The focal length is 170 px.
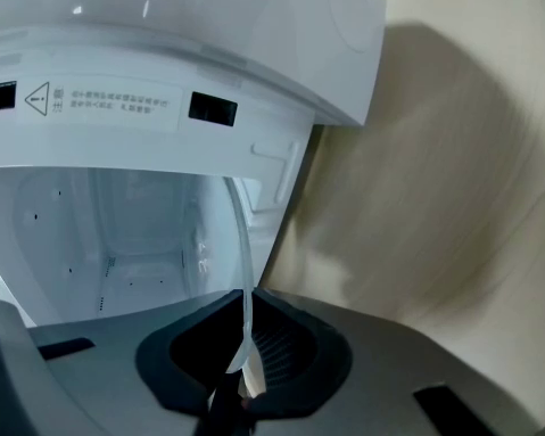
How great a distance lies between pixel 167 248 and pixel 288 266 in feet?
1.076

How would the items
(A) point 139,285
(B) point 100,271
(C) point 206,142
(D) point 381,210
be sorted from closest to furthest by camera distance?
1. (C) point 206,142
2. (D) point 381,210
3. (B) point 100,271
4. (A) point 139,285

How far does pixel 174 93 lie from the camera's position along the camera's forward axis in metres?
0.054

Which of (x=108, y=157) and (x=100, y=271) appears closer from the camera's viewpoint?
(x=108, y=157)

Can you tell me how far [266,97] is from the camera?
7.3 centimetres

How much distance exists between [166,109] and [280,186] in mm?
81

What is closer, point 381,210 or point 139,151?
point 139,151

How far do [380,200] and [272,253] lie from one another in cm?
11.3

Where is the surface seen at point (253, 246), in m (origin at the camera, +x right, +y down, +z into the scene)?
(-0.015, 0.022, 0.131)

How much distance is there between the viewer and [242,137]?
0.083 meters

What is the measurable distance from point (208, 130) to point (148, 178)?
279 millimetres

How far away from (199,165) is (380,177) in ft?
0.336

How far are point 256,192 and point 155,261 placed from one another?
37.5cm

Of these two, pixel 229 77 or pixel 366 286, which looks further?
pixel 366 286

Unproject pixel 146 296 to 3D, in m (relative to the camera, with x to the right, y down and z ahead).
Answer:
(-0.251, 0.167, 0.280)

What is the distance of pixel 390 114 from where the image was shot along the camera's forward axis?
3.31 inches

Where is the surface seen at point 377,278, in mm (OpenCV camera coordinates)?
(64, 37, 96)

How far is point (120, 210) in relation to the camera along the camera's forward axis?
262 mm

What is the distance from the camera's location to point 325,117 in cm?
8.5

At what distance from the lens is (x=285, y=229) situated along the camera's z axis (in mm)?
162

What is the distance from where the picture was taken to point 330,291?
4.81 inches

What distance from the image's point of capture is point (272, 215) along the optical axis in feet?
0.411

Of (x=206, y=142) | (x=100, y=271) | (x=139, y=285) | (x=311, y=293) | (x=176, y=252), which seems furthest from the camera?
(x=176, y=252)
